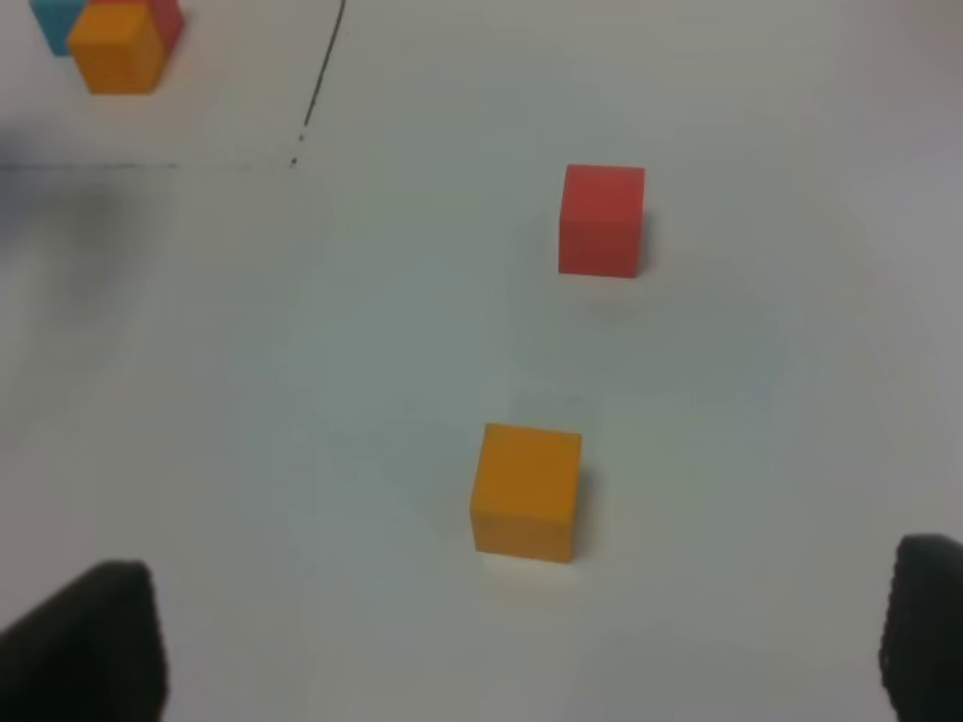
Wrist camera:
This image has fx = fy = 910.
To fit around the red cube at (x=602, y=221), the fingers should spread 40 millimetres.
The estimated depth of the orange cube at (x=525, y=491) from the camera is 356 millimetres.
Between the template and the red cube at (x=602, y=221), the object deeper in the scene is the template.
